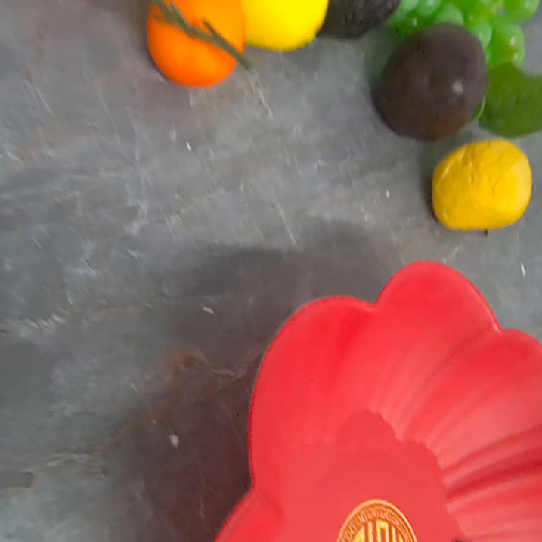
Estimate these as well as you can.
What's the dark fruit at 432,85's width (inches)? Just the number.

2.2

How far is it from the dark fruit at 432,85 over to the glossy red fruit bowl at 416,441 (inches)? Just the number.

7.2

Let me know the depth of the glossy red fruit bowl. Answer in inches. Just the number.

10.6

